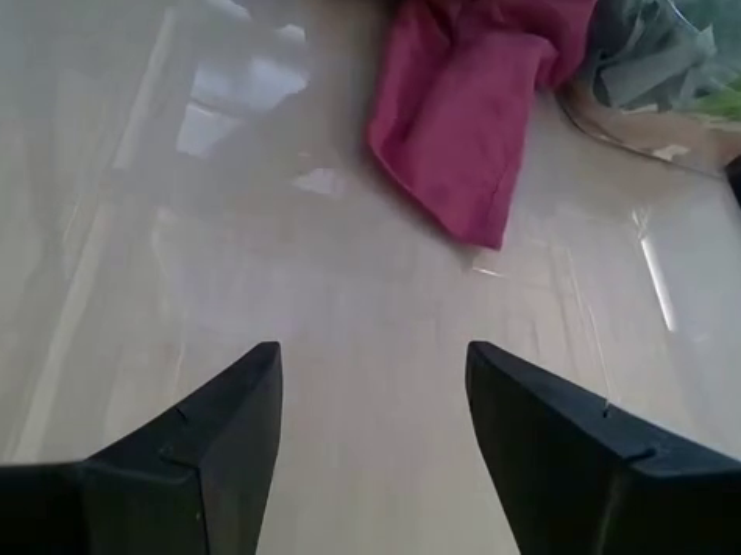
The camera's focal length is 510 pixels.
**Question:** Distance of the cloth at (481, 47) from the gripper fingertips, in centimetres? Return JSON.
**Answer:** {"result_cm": 31.1}

